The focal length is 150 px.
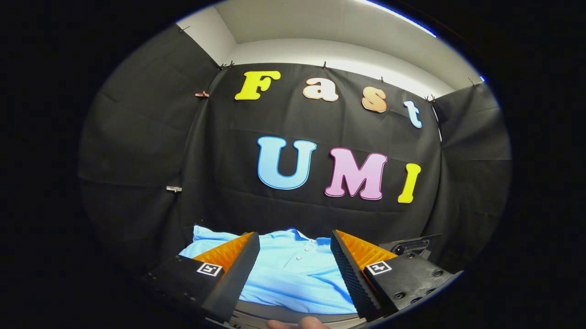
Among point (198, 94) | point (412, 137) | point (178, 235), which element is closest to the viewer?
point (178, 235)

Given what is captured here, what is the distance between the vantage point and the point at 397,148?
81.2 centimetres

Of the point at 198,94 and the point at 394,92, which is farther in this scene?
the point at 394,92

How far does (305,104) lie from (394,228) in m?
1.103

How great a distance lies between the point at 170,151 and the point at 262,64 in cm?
95.0

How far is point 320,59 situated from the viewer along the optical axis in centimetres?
85.7

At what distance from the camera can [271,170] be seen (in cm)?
81.4

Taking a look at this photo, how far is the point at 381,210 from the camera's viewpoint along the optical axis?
31.42 inches

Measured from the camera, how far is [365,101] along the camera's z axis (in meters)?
0.834

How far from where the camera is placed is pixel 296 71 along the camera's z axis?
0.848m

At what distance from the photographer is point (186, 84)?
0.603m

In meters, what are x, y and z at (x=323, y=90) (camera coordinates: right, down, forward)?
(0.181, -0.608, 0.846)

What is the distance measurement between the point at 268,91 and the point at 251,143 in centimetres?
42.2

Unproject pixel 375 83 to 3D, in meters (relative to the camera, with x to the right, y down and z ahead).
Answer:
(0.603, -0.766, 0.833)

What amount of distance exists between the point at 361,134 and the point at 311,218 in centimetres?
64.5

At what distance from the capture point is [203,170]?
0.807 m

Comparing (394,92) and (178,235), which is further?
(394,92)

